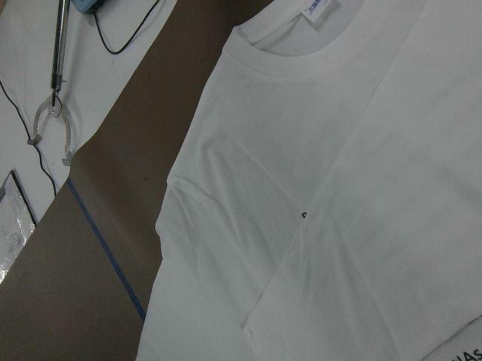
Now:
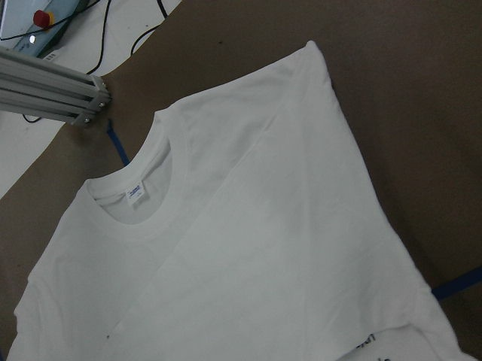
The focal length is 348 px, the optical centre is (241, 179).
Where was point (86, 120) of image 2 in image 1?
out of view
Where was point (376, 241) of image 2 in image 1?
out of view
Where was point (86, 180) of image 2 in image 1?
[234, 28]
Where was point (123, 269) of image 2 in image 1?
[314, 114]
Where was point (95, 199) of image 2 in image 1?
[252, 44]
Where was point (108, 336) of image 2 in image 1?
[303, 214]
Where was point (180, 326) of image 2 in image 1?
[433, 152]
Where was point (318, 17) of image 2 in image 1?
out of view
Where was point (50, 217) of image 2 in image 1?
[186, 98]
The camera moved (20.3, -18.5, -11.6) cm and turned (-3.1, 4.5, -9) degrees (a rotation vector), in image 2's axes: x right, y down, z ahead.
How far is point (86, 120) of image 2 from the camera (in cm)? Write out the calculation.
In image 1: out of view, so can't triangulate
Estimated depth: about 46.3 cm
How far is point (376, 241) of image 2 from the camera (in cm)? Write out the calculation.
In image 1: out of view, so can't triangulate
Estimated depth: about 30.3 cm
